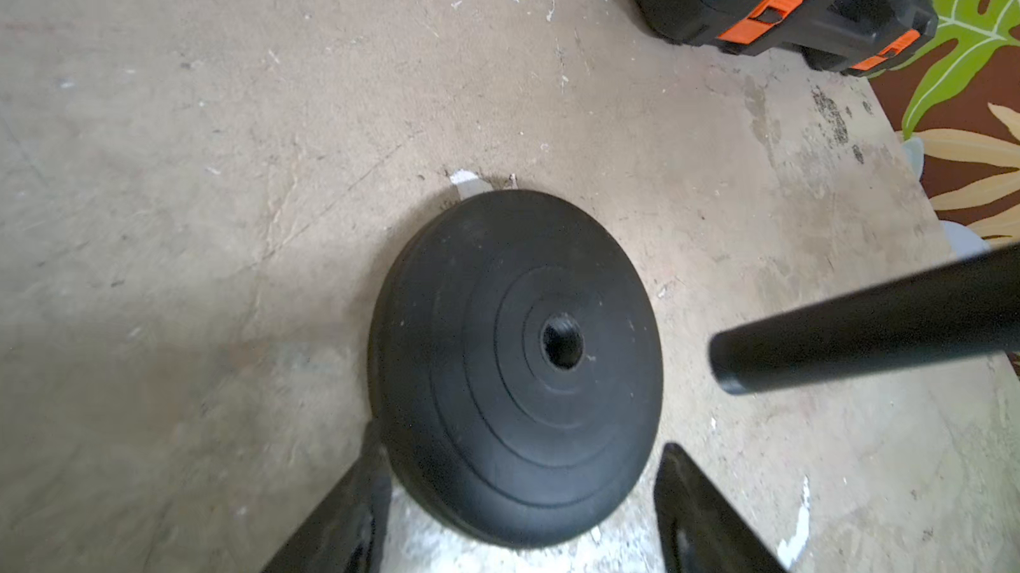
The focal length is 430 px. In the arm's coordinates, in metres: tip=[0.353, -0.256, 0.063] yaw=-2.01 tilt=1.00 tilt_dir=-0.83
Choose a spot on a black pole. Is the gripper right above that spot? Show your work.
Black pole: pixel (956, 300)
Spot straight below the gripper: (467, 463)
Error right in the picture ≈ 0.046 m
Error up in the picture ≈ 0.026 m
Picture right, in the arm's axes = (cos(yaw), sin(yaw)) = (cos(-2.01), sin(-2.01)) = (-0.425, -0.905)
Picture up, in the arm's axes = (-sin(yaw), cos(yaw)) = (0.905, -0.425)
Move = error right × picture right + error up × picture up = 0.046 × (-0.425, -0.905) + 0.026 × (0.905, -0.425) = (0.004, -0.053) m
New position = tip + move = (0.353, -0.256) + (0.004, -0.053) = (0.357, -0.309) m
Distance to move = √(0.004² + (-0.053)²) = 0.053 m
Lined up (within 0.02 m)? 0.053 ≥ 0.02, so no
